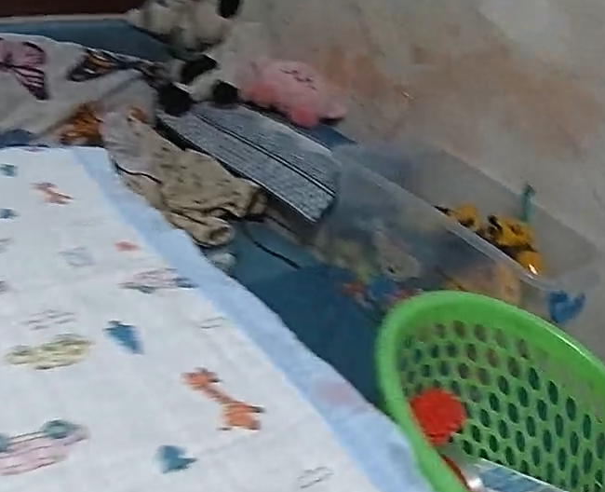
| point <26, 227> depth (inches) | 16.4 |
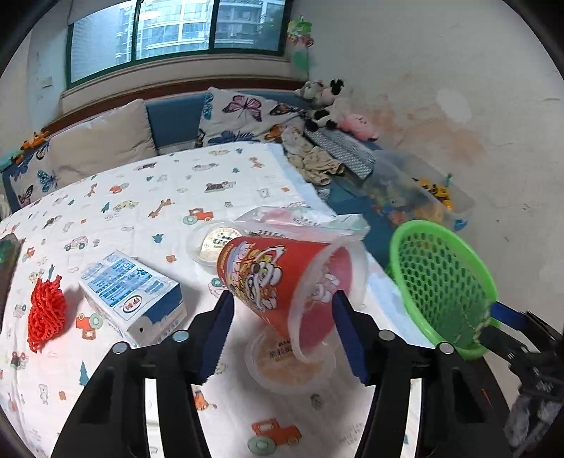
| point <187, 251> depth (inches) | 9.9 |
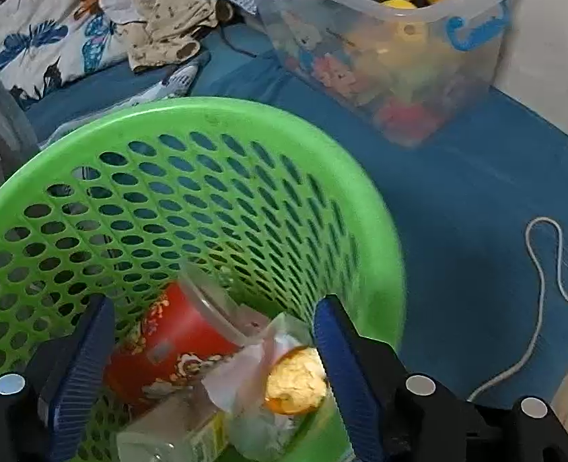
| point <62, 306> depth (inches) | 11.9 |
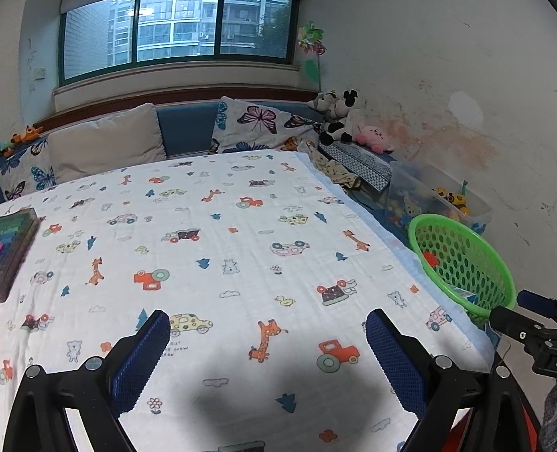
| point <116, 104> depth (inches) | 44.6 |
